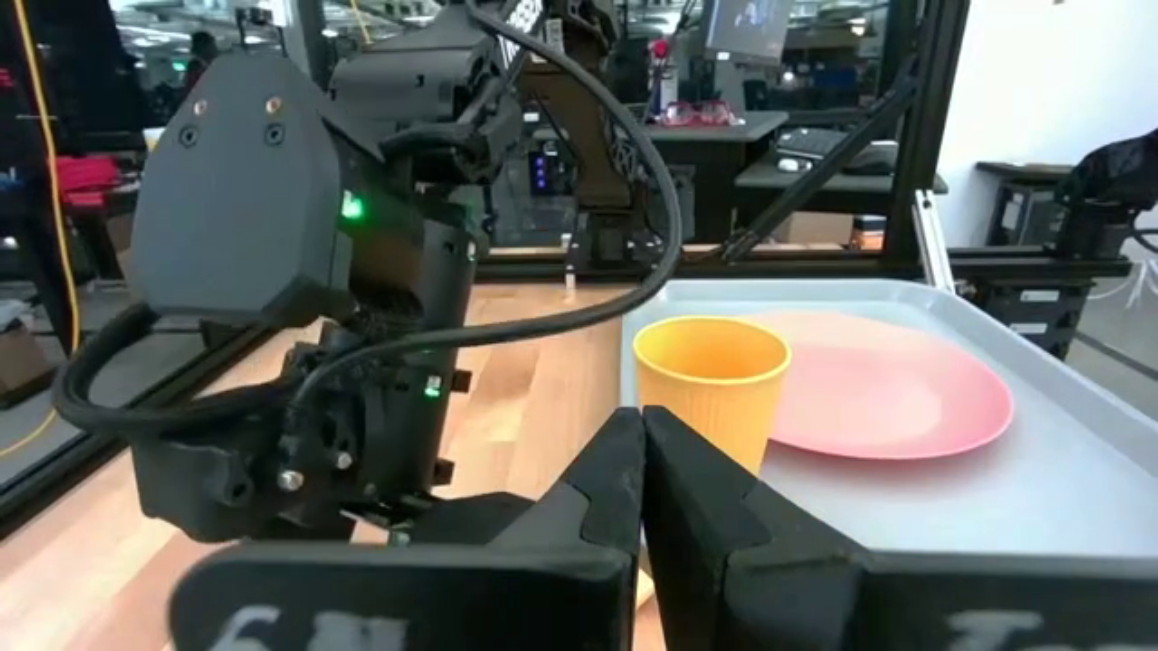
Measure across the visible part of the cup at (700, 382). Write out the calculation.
True span ≈ 6.8 cm
Edges: (638, 363), (775, 405)
Span in pixels = √((775 − 638)² + (405 − 363)²) = 143 px
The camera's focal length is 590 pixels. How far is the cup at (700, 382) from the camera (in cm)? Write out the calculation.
Distance from the camera = focal length × true span / span in pixels = 590 × 6.8 / 143 = 28.1 cm
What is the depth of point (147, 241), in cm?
15.7
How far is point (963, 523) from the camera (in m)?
0.33
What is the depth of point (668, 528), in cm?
8.1
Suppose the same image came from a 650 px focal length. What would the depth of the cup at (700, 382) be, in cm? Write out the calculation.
Distance from the camera = focal length × true span / span in pixels = 650 × 6.8 / 143 = 30.9 cm
